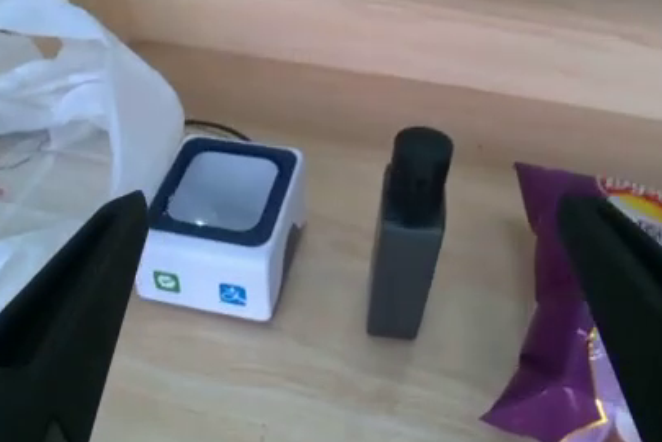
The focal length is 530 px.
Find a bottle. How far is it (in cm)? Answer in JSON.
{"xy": [401, 262], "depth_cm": 31.0}
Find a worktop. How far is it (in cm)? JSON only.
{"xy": [335, 410], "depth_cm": 33.1}
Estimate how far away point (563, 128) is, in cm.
55.3
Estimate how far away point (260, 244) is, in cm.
34.4
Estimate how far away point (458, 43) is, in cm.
55.5
